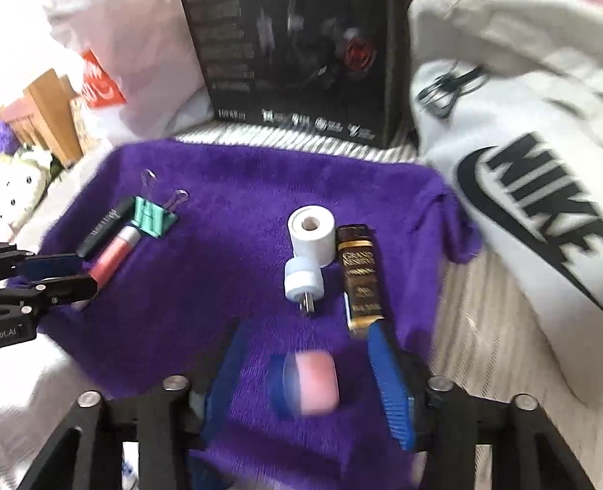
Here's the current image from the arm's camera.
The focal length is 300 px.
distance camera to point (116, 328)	19.0 cm.
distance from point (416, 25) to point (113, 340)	32.0 cm.
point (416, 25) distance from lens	16.4 cm.
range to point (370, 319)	16.6 cm.
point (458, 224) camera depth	19.0 cm.
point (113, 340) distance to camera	18.4 cm.
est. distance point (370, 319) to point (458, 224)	9.3 cm.
